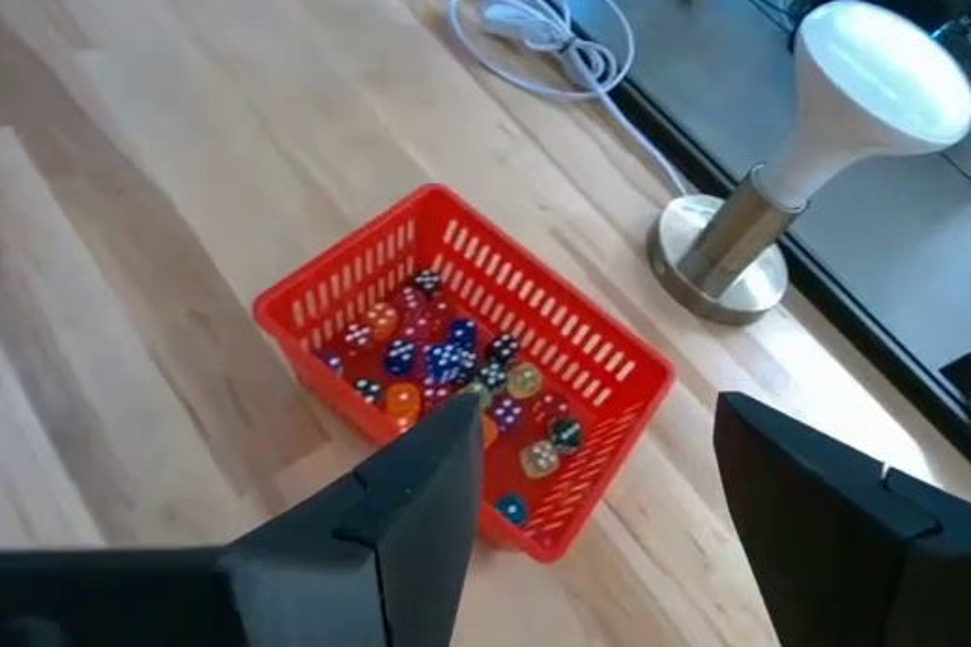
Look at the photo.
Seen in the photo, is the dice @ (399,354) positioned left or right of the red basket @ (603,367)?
Left.
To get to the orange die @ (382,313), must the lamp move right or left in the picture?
Left.
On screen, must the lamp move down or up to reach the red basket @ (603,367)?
Down.
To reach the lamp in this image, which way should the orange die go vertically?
Up.
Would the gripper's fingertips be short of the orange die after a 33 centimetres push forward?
No.
